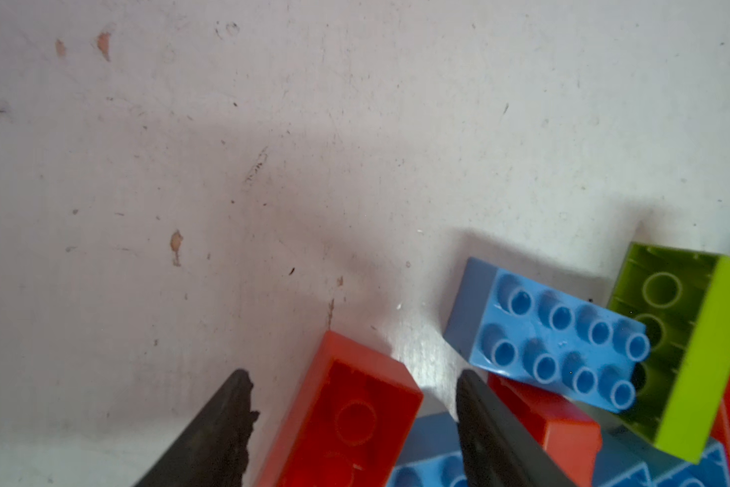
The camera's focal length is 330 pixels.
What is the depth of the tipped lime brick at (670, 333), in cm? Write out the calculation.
Actual span ≈ 6.4 cm
Endpoints: (636, 433), (699, 252)
Span in the image = √((699 - 636)² + (433 - 252)²) = 192 px
Distance from the camera = focal length · actual span / span in the image = 330 · 6.4 / 192 = 11.0 cm
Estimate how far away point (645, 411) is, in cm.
11.7
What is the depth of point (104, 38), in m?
0.106
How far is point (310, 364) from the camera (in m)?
0.120
